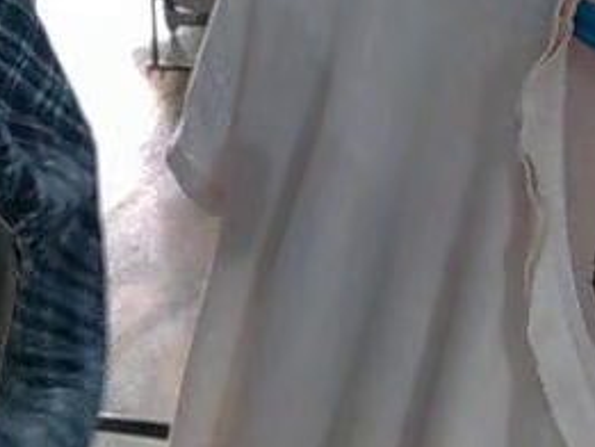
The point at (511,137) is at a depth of 11.0 inches.
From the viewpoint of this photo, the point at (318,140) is 13.4 inches away.
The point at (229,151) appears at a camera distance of 14.9 inches.
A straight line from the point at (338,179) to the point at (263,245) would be 2.3 inches long.
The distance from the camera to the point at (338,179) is 13.5 inches.
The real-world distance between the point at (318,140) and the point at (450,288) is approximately 2.8 inches.
